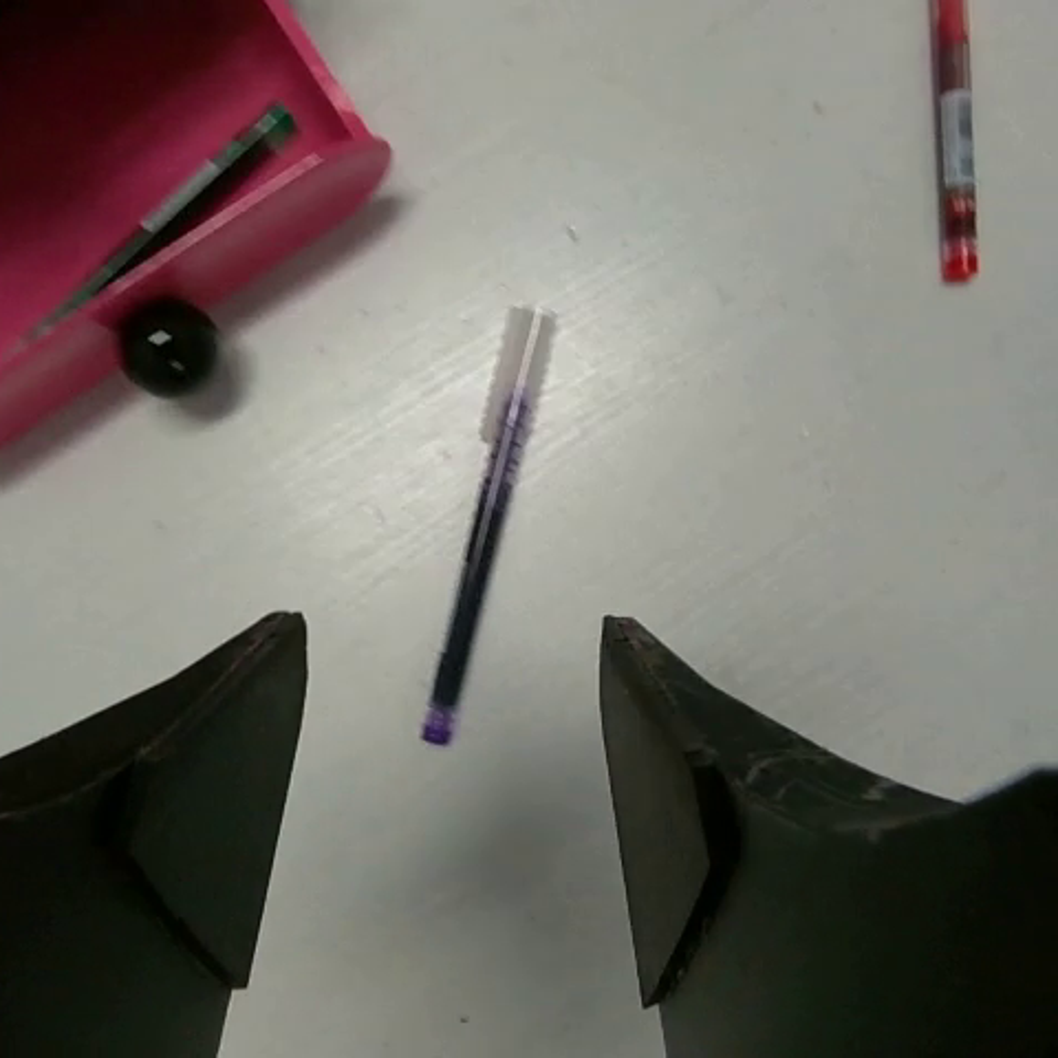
1. In the real world, how wide is the black knob at pixel (170, 342)? No need to be exact.
3 centimeters
2. What's the length of the vector from the black knob at pixel (170, 342) to the red pen at pixel (953, 38)? No need to be exact.
26 centimeters
